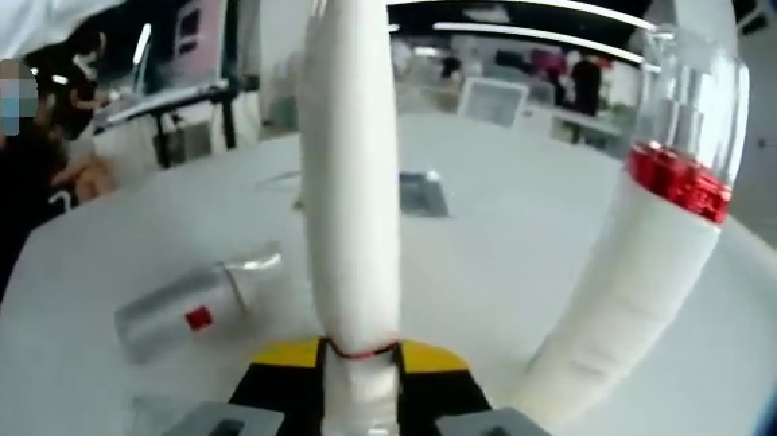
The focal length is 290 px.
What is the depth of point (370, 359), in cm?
9.0
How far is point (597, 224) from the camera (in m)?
0.257
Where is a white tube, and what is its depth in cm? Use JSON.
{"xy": [348, 108], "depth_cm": 8.0}
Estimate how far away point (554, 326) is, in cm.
14.4
